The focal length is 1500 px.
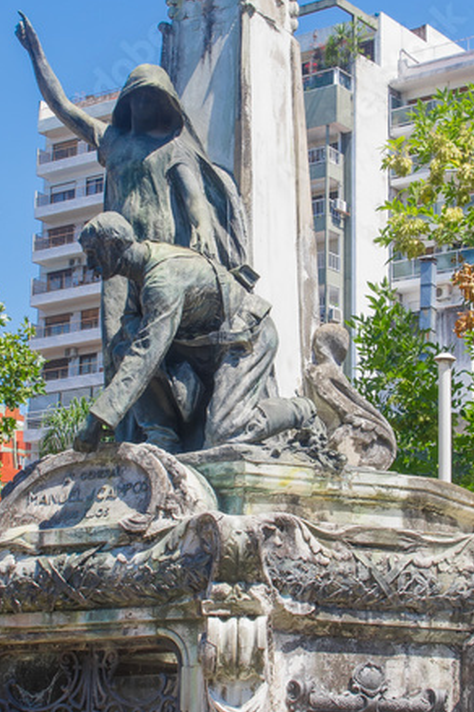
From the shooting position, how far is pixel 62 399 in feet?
203

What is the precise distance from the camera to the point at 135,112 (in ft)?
32.1

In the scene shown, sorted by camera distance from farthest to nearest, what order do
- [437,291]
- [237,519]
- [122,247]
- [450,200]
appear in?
1. [437,291]
2. [450,200]
3. [122,247]
4. [237,519]

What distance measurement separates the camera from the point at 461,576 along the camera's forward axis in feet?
26.7

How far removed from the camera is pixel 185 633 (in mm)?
7794

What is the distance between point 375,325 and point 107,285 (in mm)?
10804

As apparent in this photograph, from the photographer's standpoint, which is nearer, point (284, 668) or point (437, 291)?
point (284, 668)

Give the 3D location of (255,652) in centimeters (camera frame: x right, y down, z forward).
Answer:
(9, 146, 739)

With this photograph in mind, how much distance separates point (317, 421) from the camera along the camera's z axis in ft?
29.7

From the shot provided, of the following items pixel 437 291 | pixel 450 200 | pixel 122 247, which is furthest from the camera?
pixel 437 291

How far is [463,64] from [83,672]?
150 feet

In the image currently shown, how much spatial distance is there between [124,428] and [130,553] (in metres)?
1.78

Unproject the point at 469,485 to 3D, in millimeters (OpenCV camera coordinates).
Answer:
(2547, 1411, 16377)

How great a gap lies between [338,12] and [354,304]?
10.6 metres

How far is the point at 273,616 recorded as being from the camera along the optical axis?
304 inches

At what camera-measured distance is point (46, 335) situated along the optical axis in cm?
6426

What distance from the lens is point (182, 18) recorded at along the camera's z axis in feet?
34.5

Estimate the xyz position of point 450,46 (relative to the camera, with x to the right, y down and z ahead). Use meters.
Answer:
(8.09, -11.71, 56.86)

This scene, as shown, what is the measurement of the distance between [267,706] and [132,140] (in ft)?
13.1

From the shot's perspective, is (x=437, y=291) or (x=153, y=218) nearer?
(x=153, y=218)

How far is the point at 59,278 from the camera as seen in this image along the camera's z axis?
6559cm

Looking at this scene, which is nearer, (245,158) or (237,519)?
(237,519)

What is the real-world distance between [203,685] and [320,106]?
140ft
